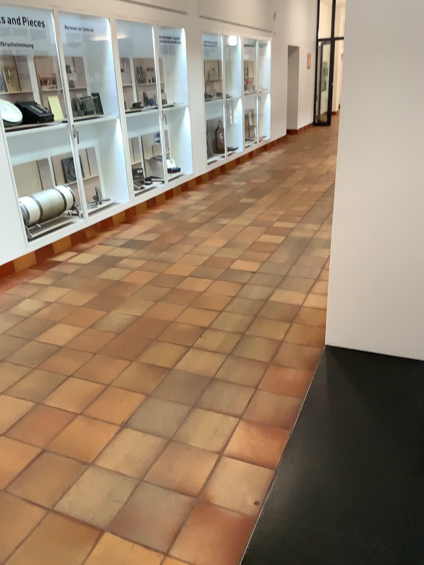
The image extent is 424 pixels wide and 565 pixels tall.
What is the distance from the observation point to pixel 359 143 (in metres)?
2.30

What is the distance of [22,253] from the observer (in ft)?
13.6

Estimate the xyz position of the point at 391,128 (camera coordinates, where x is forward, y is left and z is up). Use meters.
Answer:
(2.21, -0.85, 0.70)

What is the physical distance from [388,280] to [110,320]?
1816 mm

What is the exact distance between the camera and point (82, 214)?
4.98 m

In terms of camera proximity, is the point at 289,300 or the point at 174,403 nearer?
the point at 174,403

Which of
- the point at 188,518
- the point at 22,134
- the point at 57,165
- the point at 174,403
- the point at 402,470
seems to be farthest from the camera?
the point at 57,165

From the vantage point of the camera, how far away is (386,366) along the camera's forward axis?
2.56 metres

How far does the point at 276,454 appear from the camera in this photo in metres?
2.01

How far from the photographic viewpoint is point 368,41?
214cm

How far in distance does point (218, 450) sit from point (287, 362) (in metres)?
0.79

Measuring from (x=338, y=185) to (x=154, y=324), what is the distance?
149cm

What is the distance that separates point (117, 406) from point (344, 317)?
1.34 m

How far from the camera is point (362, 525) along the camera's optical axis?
168 cm

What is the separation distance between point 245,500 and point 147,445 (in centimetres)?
52

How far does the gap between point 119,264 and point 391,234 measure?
8.27ft

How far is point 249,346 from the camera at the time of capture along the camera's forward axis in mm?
2842

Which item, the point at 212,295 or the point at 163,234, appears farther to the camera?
the point at 163,234

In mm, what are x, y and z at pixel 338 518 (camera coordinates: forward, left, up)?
(1707, -461, -881)

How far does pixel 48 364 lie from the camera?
2.75 m

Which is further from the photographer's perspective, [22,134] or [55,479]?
[22,134]

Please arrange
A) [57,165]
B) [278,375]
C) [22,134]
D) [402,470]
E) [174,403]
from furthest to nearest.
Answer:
1. [57,165]
2. [22,134]
3. [278,375]
4. [174,403]
5. [402,470]

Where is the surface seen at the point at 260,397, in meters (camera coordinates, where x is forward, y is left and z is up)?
(2.38, -0.25, -0.61)
